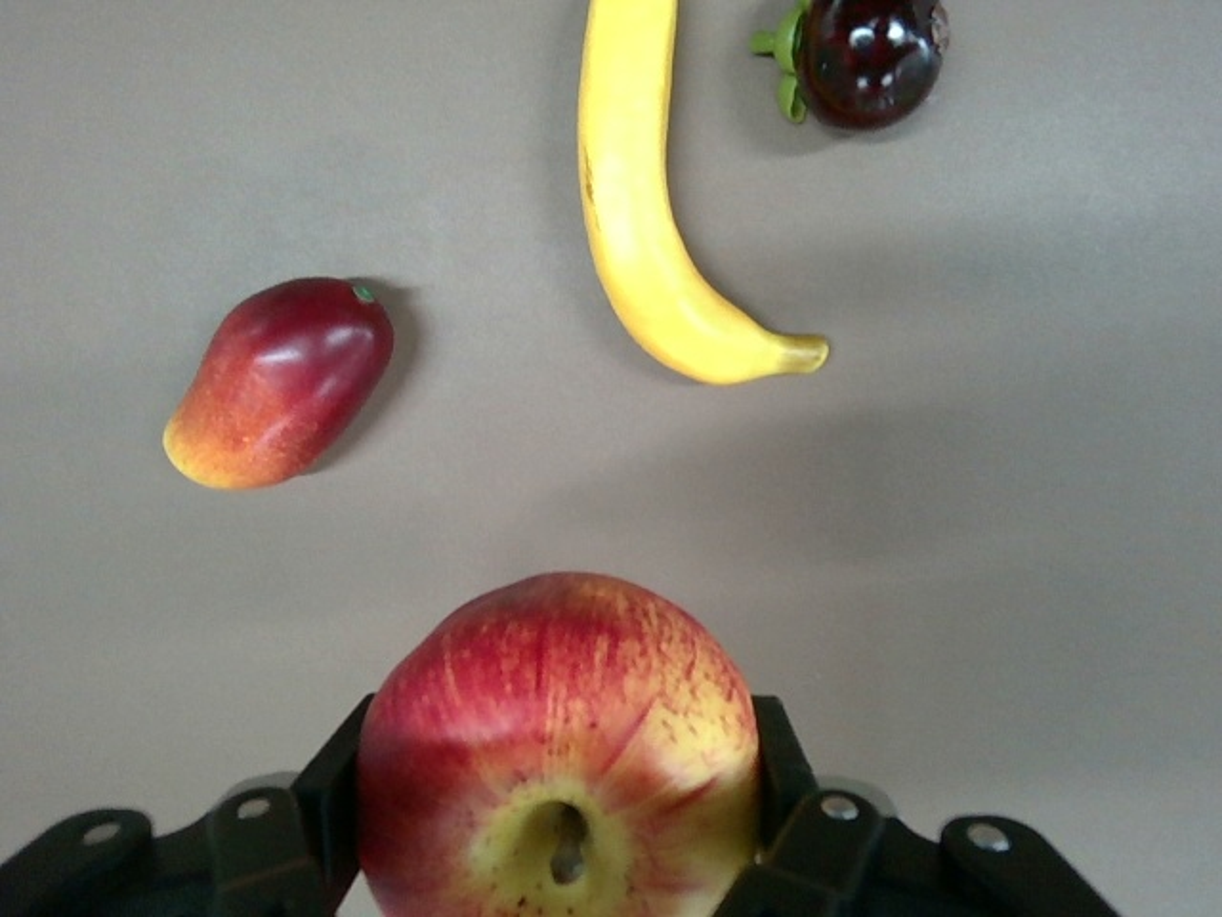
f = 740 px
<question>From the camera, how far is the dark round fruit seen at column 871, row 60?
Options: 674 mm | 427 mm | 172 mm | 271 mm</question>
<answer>271 mm</answer>
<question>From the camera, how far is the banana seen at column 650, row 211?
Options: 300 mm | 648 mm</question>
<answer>300 mm</answer>
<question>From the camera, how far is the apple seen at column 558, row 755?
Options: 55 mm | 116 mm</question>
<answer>116 mm</answer>
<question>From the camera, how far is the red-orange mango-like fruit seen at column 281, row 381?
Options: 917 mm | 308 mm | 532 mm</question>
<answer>308 mm</answer>
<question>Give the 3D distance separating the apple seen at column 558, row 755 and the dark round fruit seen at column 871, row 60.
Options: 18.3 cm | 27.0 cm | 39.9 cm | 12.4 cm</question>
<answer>27.0 cm</answer>
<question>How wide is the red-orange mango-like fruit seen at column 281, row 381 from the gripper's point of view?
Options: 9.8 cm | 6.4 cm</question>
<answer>6.4 cm</answer>
